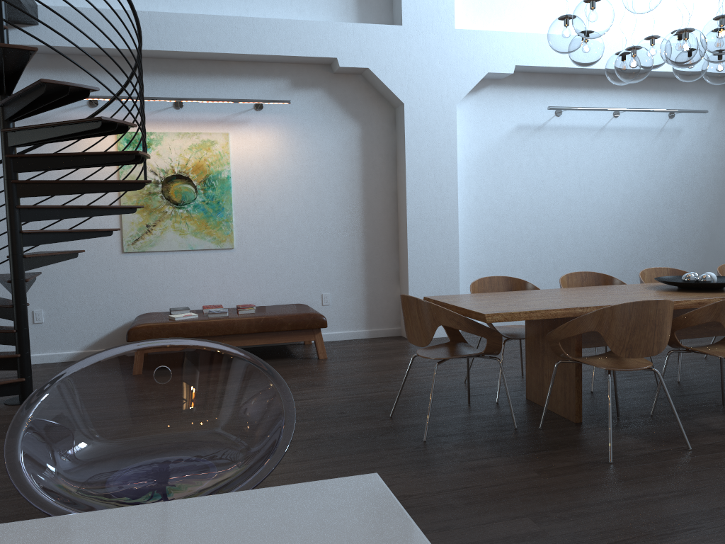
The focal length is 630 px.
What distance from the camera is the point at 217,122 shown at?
21.3 ft

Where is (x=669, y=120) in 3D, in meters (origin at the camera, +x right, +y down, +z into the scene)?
(3.87, -1.91, 7.92)

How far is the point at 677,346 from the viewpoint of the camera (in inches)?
153

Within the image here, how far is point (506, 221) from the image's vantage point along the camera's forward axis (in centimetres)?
741

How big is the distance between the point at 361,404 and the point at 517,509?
183 centimetres

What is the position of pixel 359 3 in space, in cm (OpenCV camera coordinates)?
(-3, -291, 679)

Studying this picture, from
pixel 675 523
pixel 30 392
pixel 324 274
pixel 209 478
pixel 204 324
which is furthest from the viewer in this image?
pixel 324 274

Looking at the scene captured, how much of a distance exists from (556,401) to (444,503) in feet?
5.11

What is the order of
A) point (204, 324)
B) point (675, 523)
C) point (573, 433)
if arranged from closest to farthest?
point (675, 523)
point (573, 433)
point (204, 324)

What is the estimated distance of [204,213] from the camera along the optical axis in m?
6.50

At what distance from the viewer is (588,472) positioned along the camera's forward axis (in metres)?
3.14

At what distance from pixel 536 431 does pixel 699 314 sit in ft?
3.76

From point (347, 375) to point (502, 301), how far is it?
5.83 feet

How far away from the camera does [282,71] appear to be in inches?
261

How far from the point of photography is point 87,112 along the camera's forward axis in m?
6.15

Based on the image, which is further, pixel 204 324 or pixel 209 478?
pixel 204 324

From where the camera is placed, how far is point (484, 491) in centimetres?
294

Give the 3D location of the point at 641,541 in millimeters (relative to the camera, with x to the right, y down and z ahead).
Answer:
(1088, 1052, 2452)

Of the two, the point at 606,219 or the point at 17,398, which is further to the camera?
the point at 606,219

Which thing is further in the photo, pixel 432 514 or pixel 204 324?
pixel 204 324

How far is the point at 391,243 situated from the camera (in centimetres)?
706

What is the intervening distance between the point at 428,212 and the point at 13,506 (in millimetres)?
4874

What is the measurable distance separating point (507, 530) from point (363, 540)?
2.00 meters
